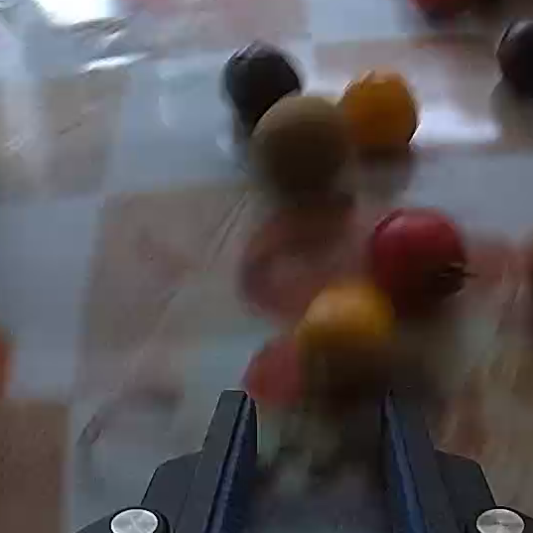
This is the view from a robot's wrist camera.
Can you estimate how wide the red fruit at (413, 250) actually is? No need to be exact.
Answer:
1 inch
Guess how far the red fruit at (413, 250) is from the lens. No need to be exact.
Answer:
5 inches
